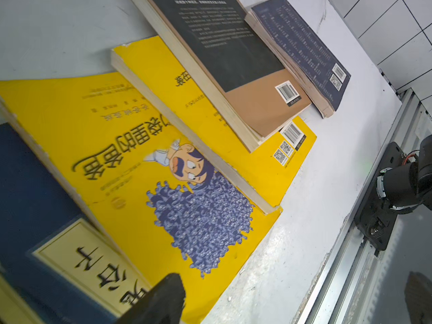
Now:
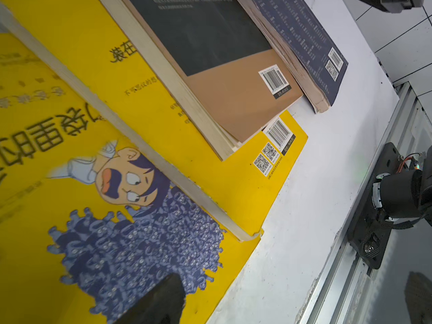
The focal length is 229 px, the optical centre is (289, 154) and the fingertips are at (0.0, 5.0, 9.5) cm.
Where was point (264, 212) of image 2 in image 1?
[282, 192]
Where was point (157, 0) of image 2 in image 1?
[203, 42]
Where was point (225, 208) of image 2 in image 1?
[254, 186]
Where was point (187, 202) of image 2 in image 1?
[226, 183]
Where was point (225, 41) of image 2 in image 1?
[250, 66]
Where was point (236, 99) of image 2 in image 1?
[259, 107]
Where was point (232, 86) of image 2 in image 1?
[256, 98]
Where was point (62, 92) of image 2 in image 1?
[146, 107]
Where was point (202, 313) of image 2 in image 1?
[240, 258]
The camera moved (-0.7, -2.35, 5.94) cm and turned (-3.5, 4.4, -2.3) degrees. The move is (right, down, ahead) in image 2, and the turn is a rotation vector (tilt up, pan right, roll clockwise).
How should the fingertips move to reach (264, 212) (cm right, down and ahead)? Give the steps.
In image 1: (282, 192)
Lens distortion: small
Corrected for the turn = (282, 192) rotated by (3.5, -4.4, 2.3) degrees = (263, 177)
Parallax in y = 177 - 212 = -35 px
Pixels from centre = 177 - 154 = 23 px
Depth = (focal length * move down - pixels from centre * move ahead) / parallax = (229 * (-2.35) - 23 * 5.94) / (-35) = (-538.15 - 136.62) / (-35) = -674.77 / (-35) = 19.3 cm
Right of the camera: about -2.2 cm
Down from the camera: about 4.6 cm
From the fingertips = (right, down, depth) - fingertips = (-2.2, 4.6, 19.3) - (0.0, 5.0, 9.5) = (-2.2, -0.4, 9.8) cm
Would closing now pinch that exact spot? no
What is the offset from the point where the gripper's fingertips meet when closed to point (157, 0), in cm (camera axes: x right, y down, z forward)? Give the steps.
In image 1: (203, 42)
Lens distortion: small
Corrected for the turn = (203, 42) rotated by (3.5, -4.4, 2.3) degrees = (184, 16)
Parallax in x = 184 - 157 = 27 px
Pixels from centre = 184 - 289 = -105 px
Depth = (focal length * move right - pixels from centre * move ahead) / parallax = (229 * (-0.7) - (-105) * 5.94) / 27 = (-160.3 - (-623.7)) / 27 = 463.4 / 27 = 17.2 cm
Right of the camera: about -10.0 cm
Down from the camera: about -10.8 cm
From the fingertips = (right, down, depth) - fingertips = (-10.0, -10.8, 17.2) - (0.0, 5.0, 9.5) = (-10.0, -15.8, 7.7) cm
Would closing now pinch that exact spot? no
